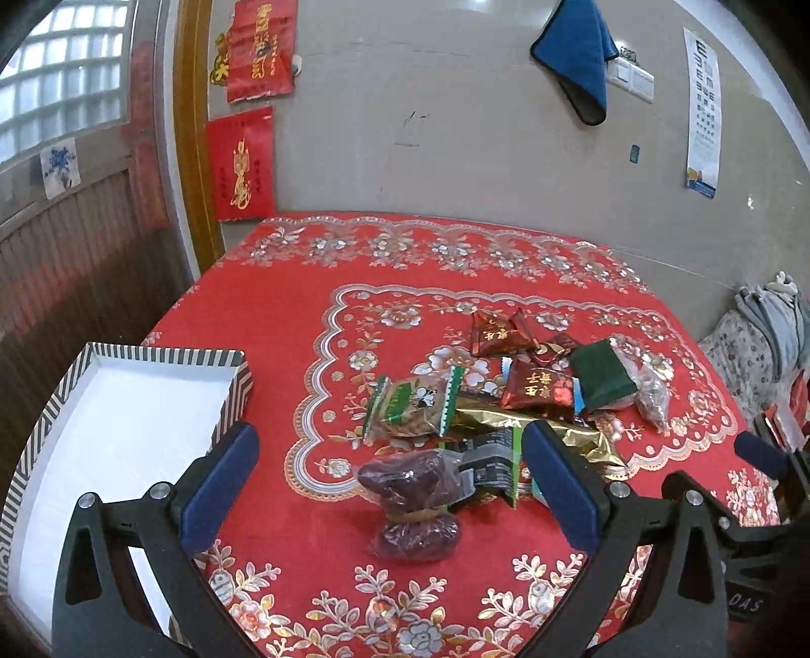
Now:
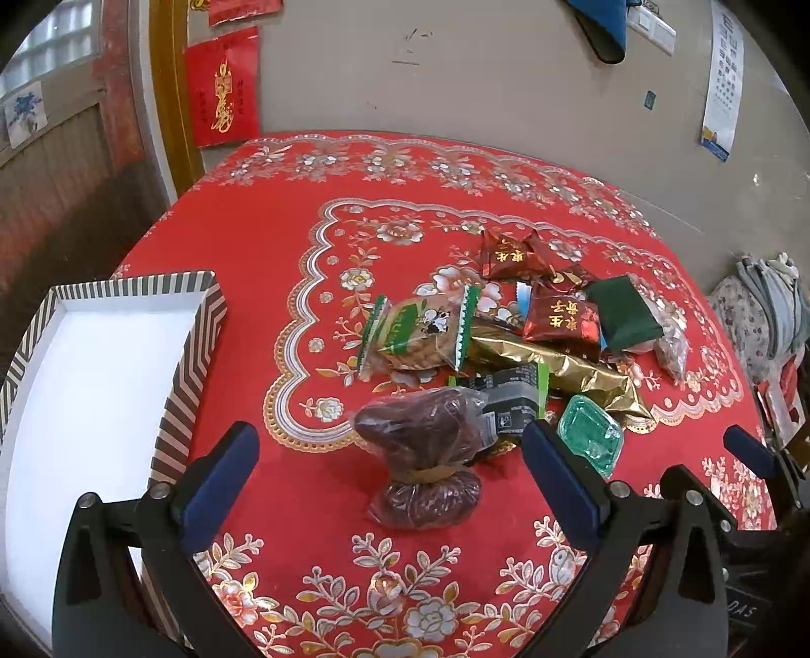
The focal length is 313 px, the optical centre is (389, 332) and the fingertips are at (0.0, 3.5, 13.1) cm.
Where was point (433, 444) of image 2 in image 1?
[420, 492]
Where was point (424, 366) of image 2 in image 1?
[416, 433]
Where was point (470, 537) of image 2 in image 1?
[455, 570]
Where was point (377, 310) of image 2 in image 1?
[379, 387]
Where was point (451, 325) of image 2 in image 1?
[438, 400]
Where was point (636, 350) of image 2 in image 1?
[614, 407]
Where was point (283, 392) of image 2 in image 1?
[301, 453]
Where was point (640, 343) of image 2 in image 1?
[616, 401]
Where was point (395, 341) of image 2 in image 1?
[393, 414]
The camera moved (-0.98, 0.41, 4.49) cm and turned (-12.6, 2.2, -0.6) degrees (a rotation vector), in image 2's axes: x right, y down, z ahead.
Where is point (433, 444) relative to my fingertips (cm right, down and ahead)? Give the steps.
Match in image 1: (420, 492)
Lens distortion: too large to triangulate
Depth by eye: about 12.5 cm
Right of the camera: about 1.9 cm
Down from the camera: about 4.7 cm
From the fingertips = (right, down, depth) - fingertips = (1.9, 4.7, 12.5) - (0.0, 3.5, 13.1) = (1.9, 1.2, -0.6) cm
Between the fingers? maybe
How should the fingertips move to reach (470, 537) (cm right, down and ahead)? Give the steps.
Match in image 1: (455, 570)
Lens distortion: too large to triangulate
Depth by eye: about 13.8 cm
Right of the camera: about 4.4 cm
Down from the camera: about 11.0 cm
From the fingertips = (right, down, depth) - fingertips = (4.4, 11.0, 13.8) - (0.0, 3.5, 13.1) = (4.4, 7.5, 0.7) cm
Between the fingers? no
